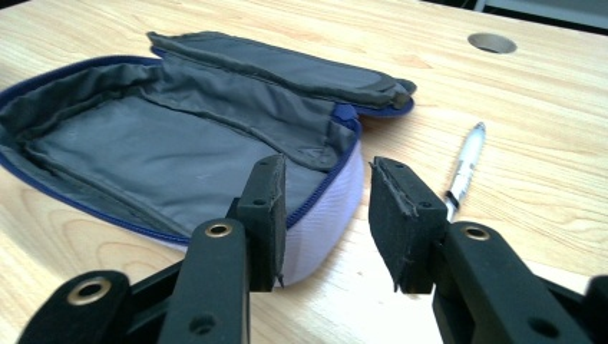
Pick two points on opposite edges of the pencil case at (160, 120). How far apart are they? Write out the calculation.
Real span ≈ 21.9 cm
Edges: (34, 79), (362, 187)
Span in pixels = √((362 - 34)² + (187 - 79)²) = 345 px
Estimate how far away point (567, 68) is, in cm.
30.3
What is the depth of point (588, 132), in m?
0.24
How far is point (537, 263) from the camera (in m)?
0.16
